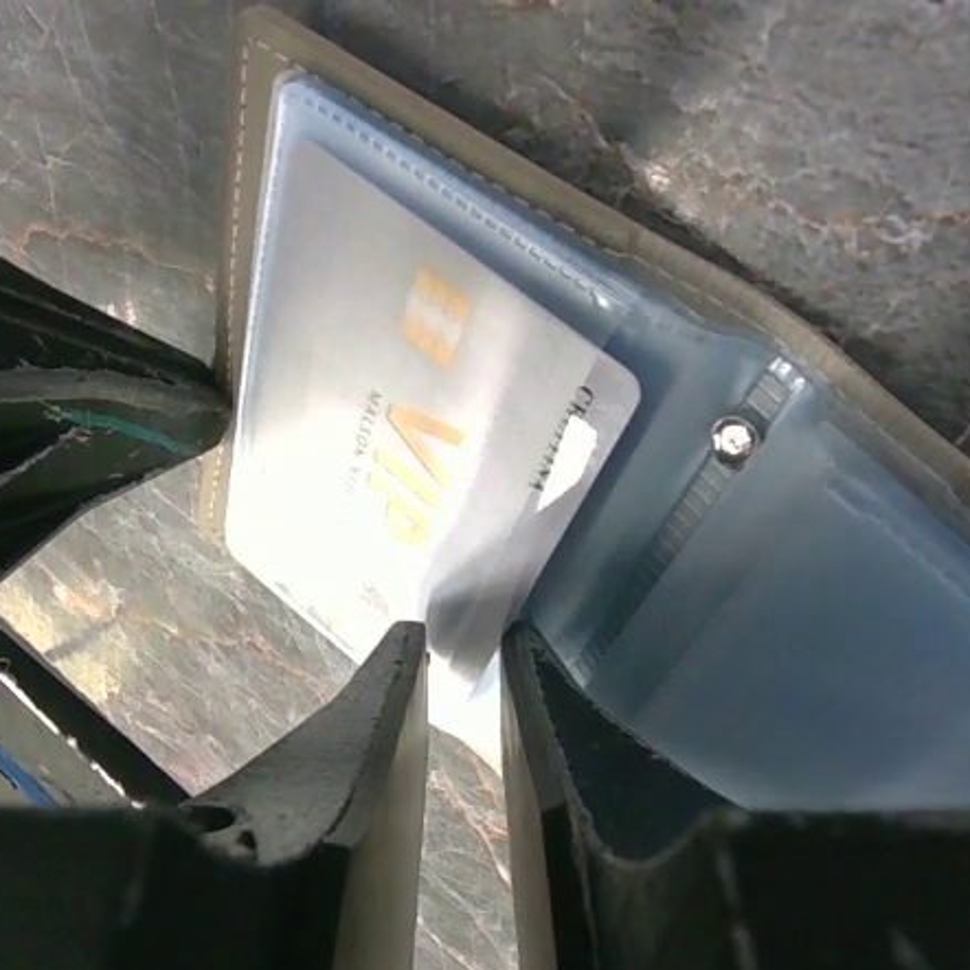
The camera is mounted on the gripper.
Query: How far are you from the credit card? Measure from the fingertips. I need it in centimetres.
Result: approximately 4.2 centimeters
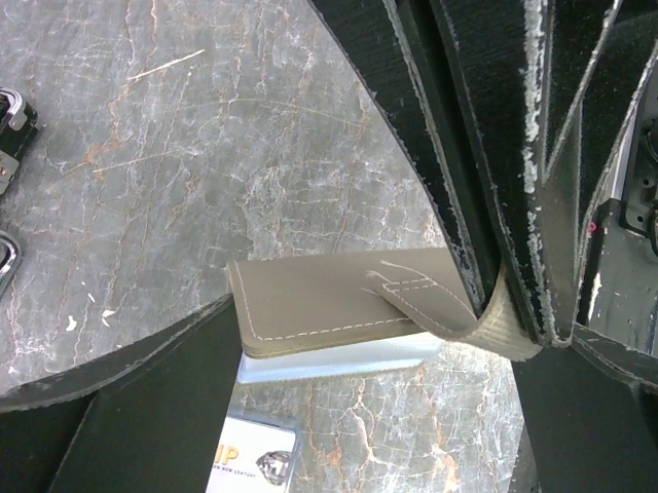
Query: How far are you from the whitish credit card? Measure from the fingertips. I need it in centimetres.
Result: approximately 22.4 centimeters
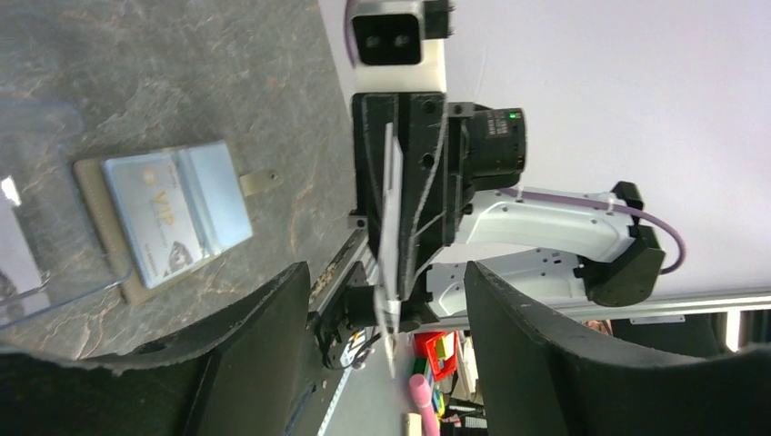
Query: How far are you from the whitish credit card near (143, 176)? Measure from the fingertips. I need it in centimetres.
Result: approximately 23.6 centimeters
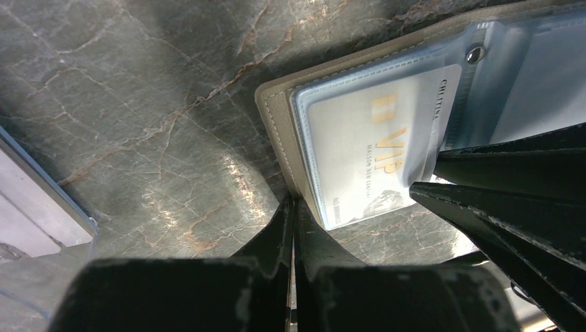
Query: How far are you from the whitish credit card? Measure from the fingertips. I need it in centimetres.
Result: approximately 5.8 centimeters
